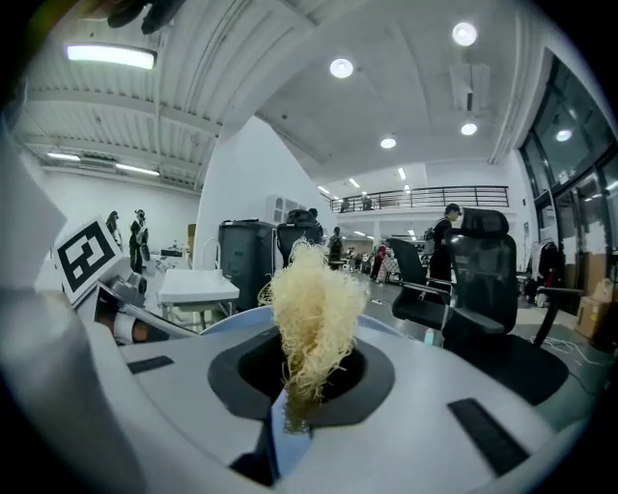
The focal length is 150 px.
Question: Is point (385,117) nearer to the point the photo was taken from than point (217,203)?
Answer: no

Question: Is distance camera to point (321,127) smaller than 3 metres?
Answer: no

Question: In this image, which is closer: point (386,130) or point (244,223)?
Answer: Point (244,223) is nearer the lens.

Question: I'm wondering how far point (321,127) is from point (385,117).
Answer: About 2.37 metres.

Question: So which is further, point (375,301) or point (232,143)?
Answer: Looks like point (375,301).

